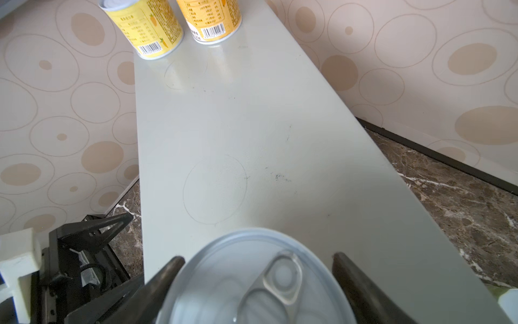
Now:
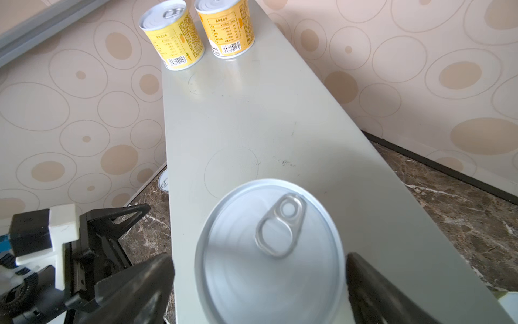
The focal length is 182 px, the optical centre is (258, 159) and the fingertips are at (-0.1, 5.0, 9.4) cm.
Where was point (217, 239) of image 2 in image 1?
[184, 319]
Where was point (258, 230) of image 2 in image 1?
[241, 310]
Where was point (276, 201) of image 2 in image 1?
[267, 262]
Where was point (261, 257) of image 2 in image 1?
out of view
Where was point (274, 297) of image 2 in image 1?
out of view
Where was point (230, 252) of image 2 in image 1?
out of view
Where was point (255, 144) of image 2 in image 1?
[243, 153]
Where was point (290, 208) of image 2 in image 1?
[286, 274]
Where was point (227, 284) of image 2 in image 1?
out of view
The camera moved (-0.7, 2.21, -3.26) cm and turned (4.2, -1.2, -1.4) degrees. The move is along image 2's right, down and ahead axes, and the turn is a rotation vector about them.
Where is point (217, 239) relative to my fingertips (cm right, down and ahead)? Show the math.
In image 1: (184, 319)
Lens distortion: small
Without the rotation = (184, 319) rotated by (-4.2, 1.2, 1.4) degrees = (179, 341)
Parallax in y = 341 - 239 = 102 px
Pixels from centre = 341 - 159 = 182 px
Depth = (focal length · move down - pixels from centre · move ahead) / parallax = (182 · 2.21 - 182 · (-3.26)) / 102 = (402.22 - (-593.32)) / 102 = 995.54 / 102 = 9.8 cm
Right of the camera ≈ -2.2 cm
Down from the camera ≈ 4.0 cm
Offset = (right, down, depth) - fingertips = (-2.2, 4.0, 9.8) - (-0.1, 5.0, 9.4) = (-2.1, -1.0, 0.4) cm
Is that point where the fingertips would close? maybe
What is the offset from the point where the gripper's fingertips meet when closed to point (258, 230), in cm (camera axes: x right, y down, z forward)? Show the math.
In image 1: (241, 310)
Lens distortion: small
Without the rotation = (241, 310) rotated by (-4.2, 1.2, 1.4) degrees = (240, 333)
Parallax in y = 333 - 230 = 103 px
Pixels from centre = 333 - 159 = 174 px
Depth = (focal length · move down - pixels from centre · move ahead) / parallax = (182 · 2.21 - 174 · (-3.26)) / 103 = (402.22 - (-567.24)) / 103 = 969.46 / 103 = 9.4 cm
Right of the camera ≈ 0.0 cm
Down from the camera ≈ 3.4 cm
Offset = (right, down, depth) - fingertips = (0.0, 3.4, 9.4) - (-0.1, 5.0, 9.4) = (0.1, -1.6, 0.0) cm
Is that point where the fingertips would close? maybe
